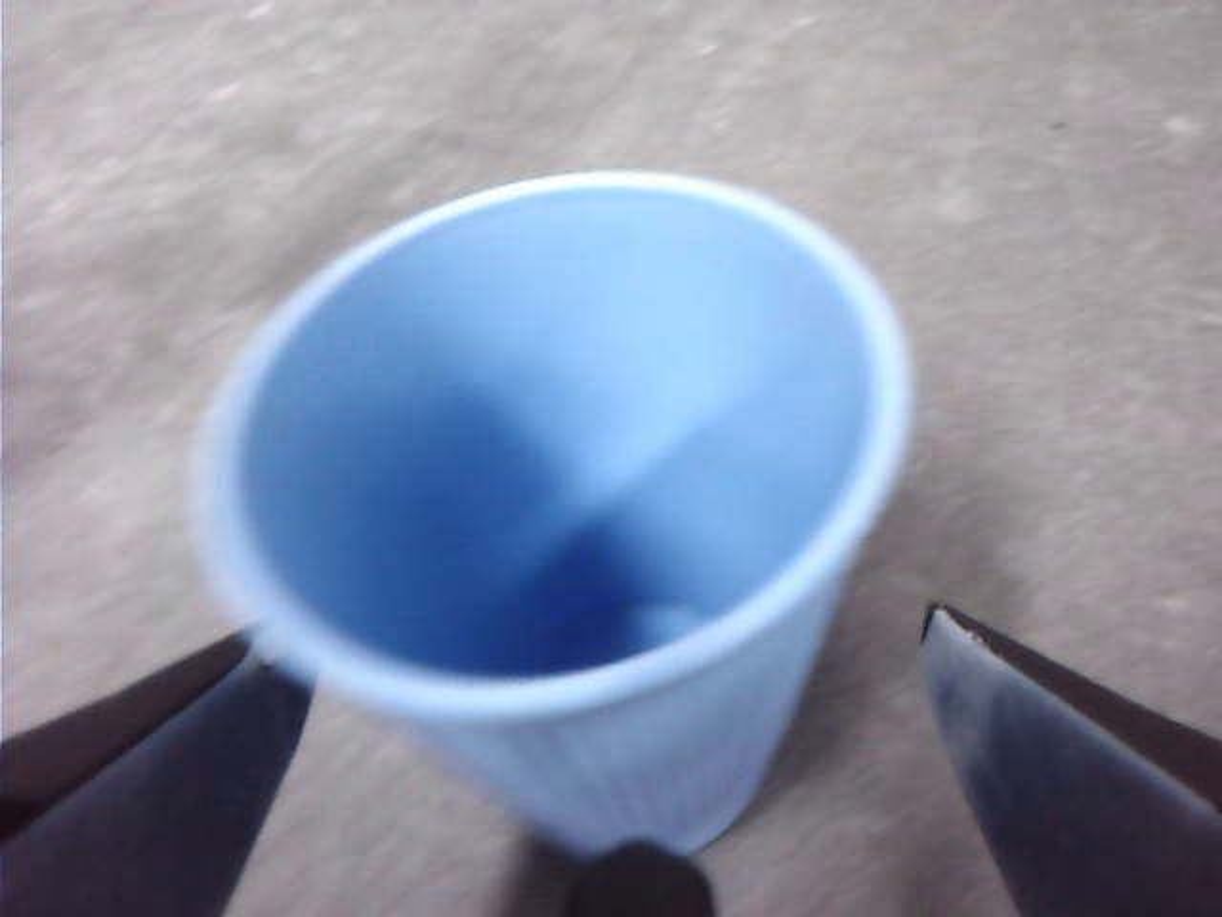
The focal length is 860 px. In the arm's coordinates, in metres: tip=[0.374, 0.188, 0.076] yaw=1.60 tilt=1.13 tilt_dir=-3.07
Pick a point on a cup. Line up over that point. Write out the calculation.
Cup: pixel (545, 472)
Going straight down, the gripper lands at: (646, 776)
Gap right in the picture: about -0.012 m
Gap up in the picture: about 0.024 m
Picture right, in the arm's axes = (cos(yaw), sin(yaw)) = (cos(1.60), sin(1.60)) = (-0.029, 1.000)
Picture up, in the arm's axes = (-sin(yaw), cos(yaw)) = (-1.000, -0.029)
Move = gap right * picture right + gap up * picture up = -0.012 * (-0.029, 1.000) + 0.024 * (-1.000, -0.029) = (-0.024, -0.013) m
Goal = tip + move = (0.374, 0.188) + (-0.024, -0.013) = (0.350, 0.175) m
Distance to move = sqrt((-0.024)^2 + (-0.013)^2) = 0.027 m
Lined up already (within 0.02 m)? 0.027 >= 0.02, so no
